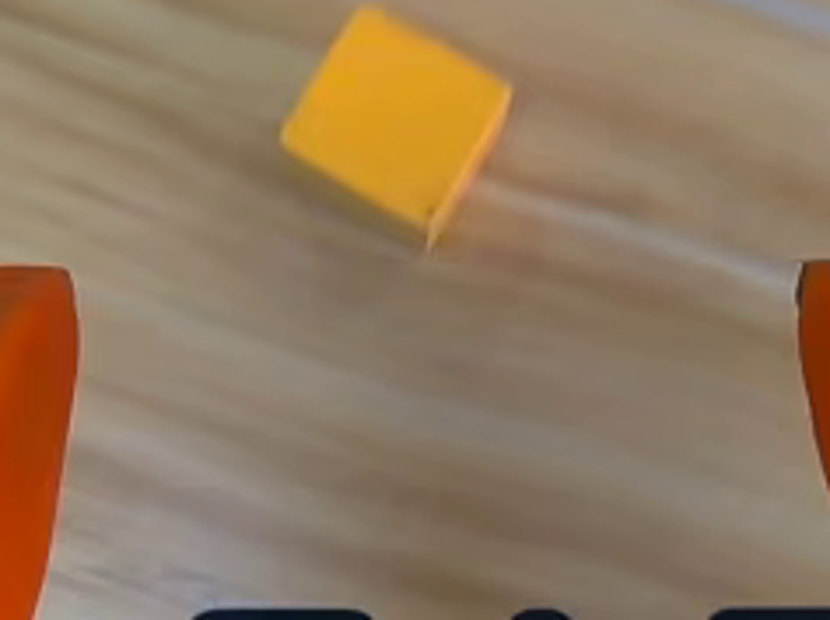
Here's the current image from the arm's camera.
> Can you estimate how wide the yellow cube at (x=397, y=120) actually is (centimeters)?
Approx. 4.2 centimeters
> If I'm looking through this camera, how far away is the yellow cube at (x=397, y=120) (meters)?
Approx. 0.305 meters
